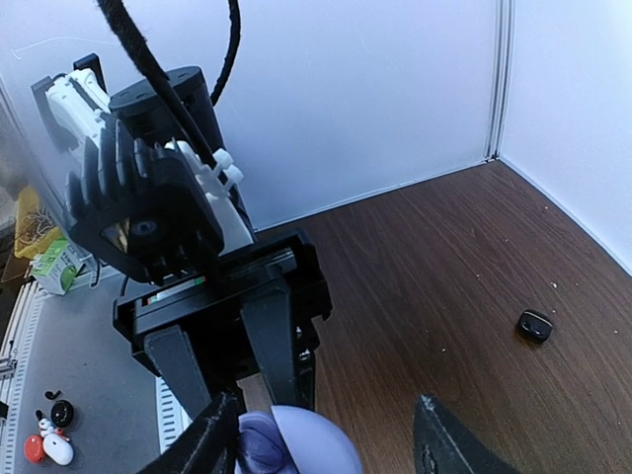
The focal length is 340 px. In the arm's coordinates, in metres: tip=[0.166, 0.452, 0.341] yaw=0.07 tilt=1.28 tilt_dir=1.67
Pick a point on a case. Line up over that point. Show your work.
Case: at (306, 446)
Where the gripper would land: (326, 414)
Gap right in the picture: about -0.005 m
Gap up in the picture: about -0.012 m
Picture right, in the arm's axes = (cos(yaw), sin(yaw)) = (cos(0.07), sin(0.07)) = (0.998, 0.070)
Picture up, in the arm's axes = (-sin(yaw), cos(yaw)) = (-0.070, 0.998)
Move = gap right * picture right + gap up * picture up = -0.005 * (0.998, 0.070) + (-0.012) * (-0.070, 0.998) = (-0.004, -0.012) m
Goal = tip + move = (0.166, 0.452) + (-0.004, -0.012) = (0.162, 0.440) m
Length of the move = sqrt((-0.004)^2 + (-0.012)^2) = 0.013 m
Lined up to begin with (within 0.02 m)? 0.013 < 0.02, so yes
